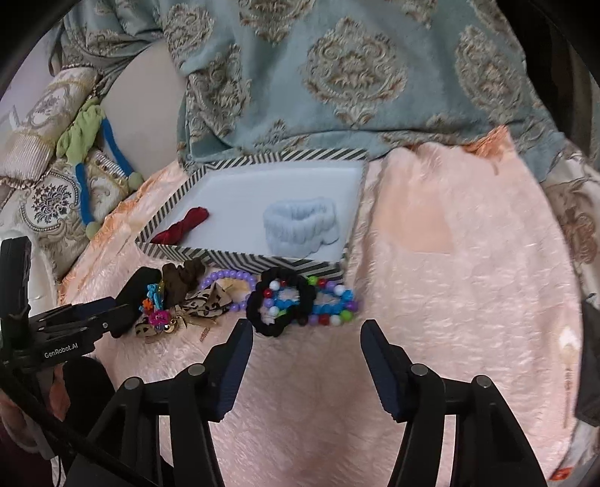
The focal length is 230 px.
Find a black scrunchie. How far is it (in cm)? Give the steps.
Position in the image: (299, 311)
Opposite edges: (264, 334), (297, 273)
Size in the image = √((297 - 264)² + (334 - 273)²) = 69 px
Real size ≈ 6.1 cm
Distance from the camera = focal length × real size / size in the image = 230 × 6.1 / 69 = 20.3 cm
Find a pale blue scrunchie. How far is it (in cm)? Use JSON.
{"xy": [296, 227], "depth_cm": 21.3}
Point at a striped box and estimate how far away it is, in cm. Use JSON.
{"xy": [253, 262], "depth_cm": 22.4}
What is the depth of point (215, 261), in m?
0.249
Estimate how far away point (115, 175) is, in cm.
62.5
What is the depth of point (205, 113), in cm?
42.4
